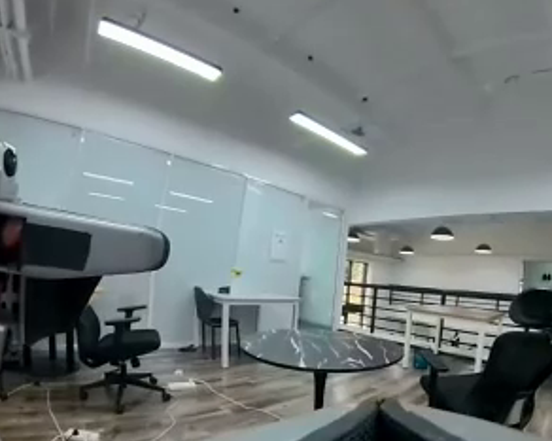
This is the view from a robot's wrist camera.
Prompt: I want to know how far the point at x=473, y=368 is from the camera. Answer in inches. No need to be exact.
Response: Depth: 100 inches.

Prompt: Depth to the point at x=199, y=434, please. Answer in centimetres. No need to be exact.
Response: It's roughly 154 centimetres from the lens.

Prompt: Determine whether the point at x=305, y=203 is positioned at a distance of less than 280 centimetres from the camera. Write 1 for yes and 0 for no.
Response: 0

